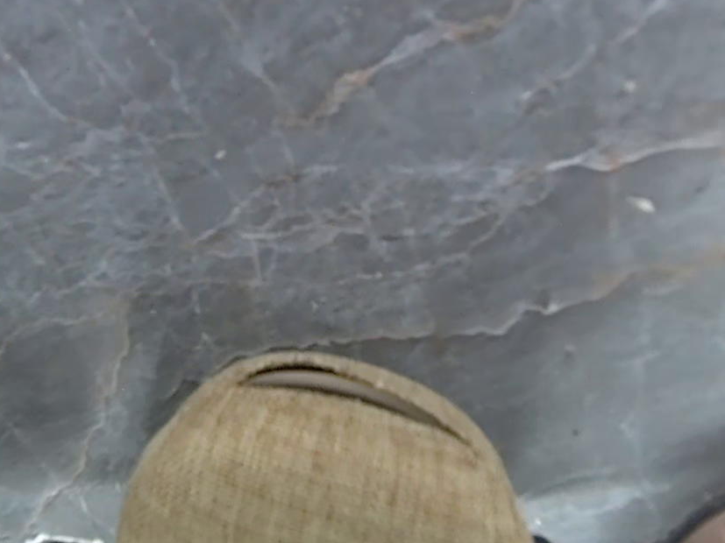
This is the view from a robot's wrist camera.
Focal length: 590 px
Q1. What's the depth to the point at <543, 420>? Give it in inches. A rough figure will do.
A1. 4 in

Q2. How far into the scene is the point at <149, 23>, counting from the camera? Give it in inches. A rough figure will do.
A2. 3 in

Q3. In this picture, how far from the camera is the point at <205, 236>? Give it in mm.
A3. 89 mm

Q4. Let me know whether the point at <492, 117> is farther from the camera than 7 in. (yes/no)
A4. no

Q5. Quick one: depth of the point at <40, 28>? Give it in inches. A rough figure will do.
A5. 3 in

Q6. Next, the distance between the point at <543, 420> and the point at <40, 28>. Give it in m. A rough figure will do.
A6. 0.10 m

